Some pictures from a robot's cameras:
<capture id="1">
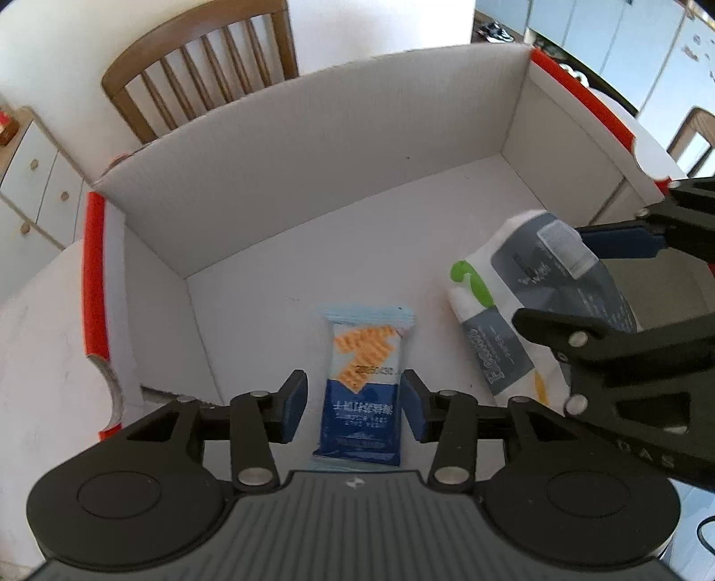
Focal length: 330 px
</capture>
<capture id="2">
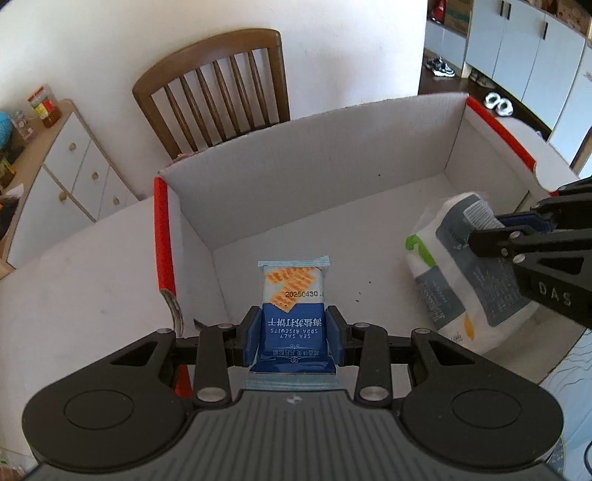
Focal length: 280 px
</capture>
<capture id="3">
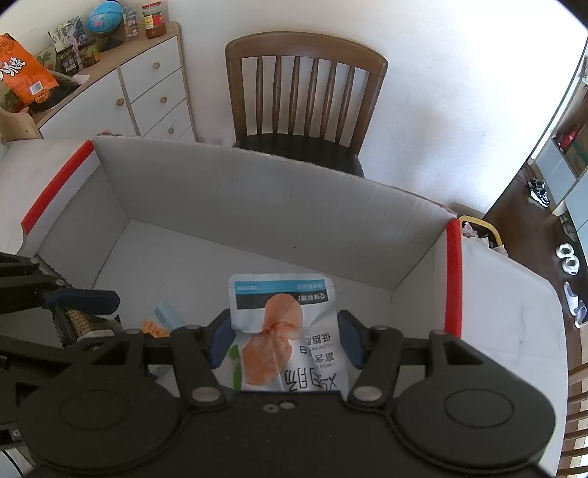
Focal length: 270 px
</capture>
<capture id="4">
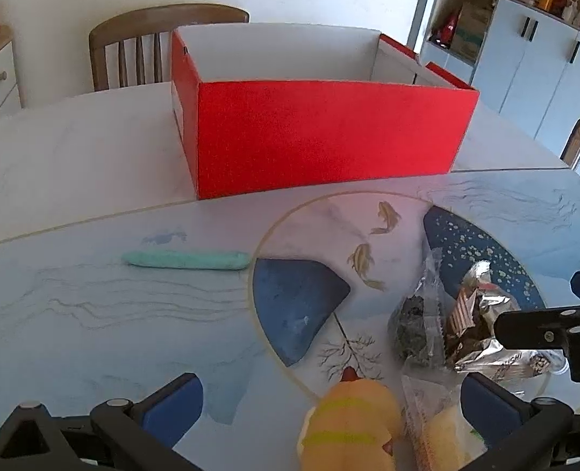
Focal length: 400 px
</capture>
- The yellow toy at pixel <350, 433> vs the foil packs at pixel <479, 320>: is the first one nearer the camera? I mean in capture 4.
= Yes.
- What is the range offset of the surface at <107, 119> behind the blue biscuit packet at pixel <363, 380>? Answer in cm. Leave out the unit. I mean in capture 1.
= 43.0
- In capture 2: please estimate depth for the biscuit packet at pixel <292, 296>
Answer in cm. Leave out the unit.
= 16.0
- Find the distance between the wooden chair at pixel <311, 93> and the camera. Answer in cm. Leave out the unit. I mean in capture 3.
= 73.9
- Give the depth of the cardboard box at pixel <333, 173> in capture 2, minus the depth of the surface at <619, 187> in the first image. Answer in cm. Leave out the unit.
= 8.9
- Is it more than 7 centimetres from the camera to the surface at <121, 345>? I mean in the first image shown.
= Yes.
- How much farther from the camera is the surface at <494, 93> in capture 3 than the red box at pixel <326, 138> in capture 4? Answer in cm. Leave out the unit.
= 20.7
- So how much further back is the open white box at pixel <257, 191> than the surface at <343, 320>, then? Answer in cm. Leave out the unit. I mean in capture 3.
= 5.2
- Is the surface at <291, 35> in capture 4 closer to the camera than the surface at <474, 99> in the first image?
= No.
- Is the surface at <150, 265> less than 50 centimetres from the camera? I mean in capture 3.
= Yes.
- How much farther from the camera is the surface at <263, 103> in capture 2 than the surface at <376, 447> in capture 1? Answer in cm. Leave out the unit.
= 66.8
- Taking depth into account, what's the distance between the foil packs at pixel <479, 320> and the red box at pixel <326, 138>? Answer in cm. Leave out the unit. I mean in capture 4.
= 20.2
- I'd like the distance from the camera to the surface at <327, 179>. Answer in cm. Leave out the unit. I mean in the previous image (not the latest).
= 15.1
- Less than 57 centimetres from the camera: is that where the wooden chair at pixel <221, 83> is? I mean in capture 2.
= No.
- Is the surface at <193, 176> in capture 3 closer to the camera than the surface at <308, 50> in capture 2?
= Yes.
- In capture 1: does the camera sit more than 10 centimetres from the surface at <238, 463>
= No.
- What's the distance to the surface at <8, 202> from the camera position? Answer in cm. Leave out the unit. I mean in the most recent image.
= 32.2
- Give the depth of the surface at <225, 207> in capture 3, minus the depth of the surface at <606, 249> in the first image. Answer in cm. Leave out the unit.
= 5.9
